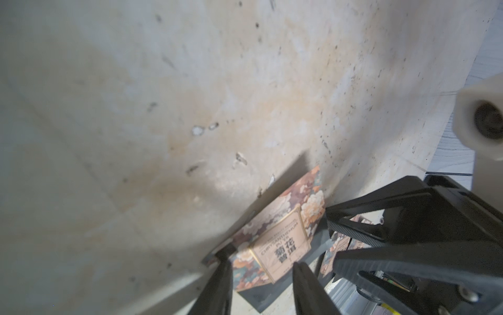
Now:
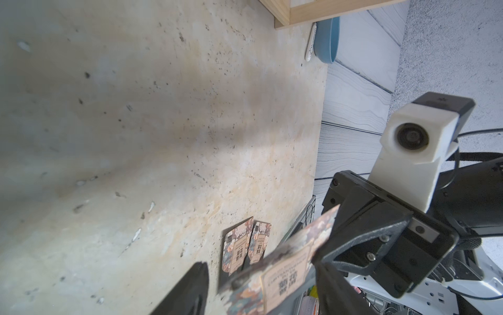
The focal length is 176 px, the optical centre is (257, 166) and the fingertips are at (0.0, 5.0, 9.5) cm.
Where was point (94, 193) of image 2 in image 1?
[211, 152]
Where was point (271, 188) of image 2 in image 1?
[386, 177]
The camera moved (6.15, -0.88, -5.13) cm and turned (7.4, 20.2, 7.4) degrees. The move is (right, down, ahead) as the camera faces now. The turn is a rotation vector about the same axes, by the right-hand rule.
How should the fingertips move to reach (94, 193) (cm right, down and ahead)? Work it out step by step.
In image 1: (211, 152)
Lens distortion: small
Without the rotation = (211, 152) rotated by (-7.4, -20.2, -7.4) degrees = (134, 186)
Parallax in x = 134 − 94 = 40 px
Pixels from centre = 134 − 257 = -123 px
Depth = (focal length × move right − pixels from centre × move ahead) ÷ parallax = (176 × 6.15 − (-123) × (-5.13)) ÷ 40 = (1082.4 − 630.99) ÷ 40 = 451.41 ÷ 40 = 11.3 cm
Right of the camera = (x − centre x) × depth ÷ focal length = (94 − 257) × 11.3 ÷ 176 = -10.5 cm
Down from the camera = (y − centre y) × depth ÷ focal length = (193 − 166) × 11.3 ÷ 176 = 1.7 cm
Offset = (right, down, depth) − fingertips = (-10.5, 1.7, 11.3) − (0.0, 5.0, 9.5) = (-10.5, -3.3, 1.8) cm
Between the fingers? no
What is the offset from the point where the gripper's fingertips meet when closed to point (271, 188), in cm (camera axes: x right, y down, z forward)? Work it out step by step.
In image 1: (386, 177)
Lens distortion: small
Without the rotation = (386, 177) rotated by (-7.4, -20.2, -7.4) degrees = (310, 186)
Parallax in x = 310 − 271 = 39 px
Pixels from centre = 310 − 257 = 53 px
Depth = (focal length × move right − pixels from centre × move ahead) ÷ parallax = (176 × 6.15 − 53 × (-5.13)) ÷ 39 = (1082.4 − (-271.89)) ÷ 39 = 1354.29 ÷ 39 = 34.7 cm
Right of the camera ≈ 2.7 cm
Down from the camera ≈ 4.1 cm
Offset = (right, down, depth) − fingertips = (2.7, 4.1, 34.7) − (0.0, 5.0, 9.5) = (2.7, -0.9, 25.2) cm
Between the fingers? no
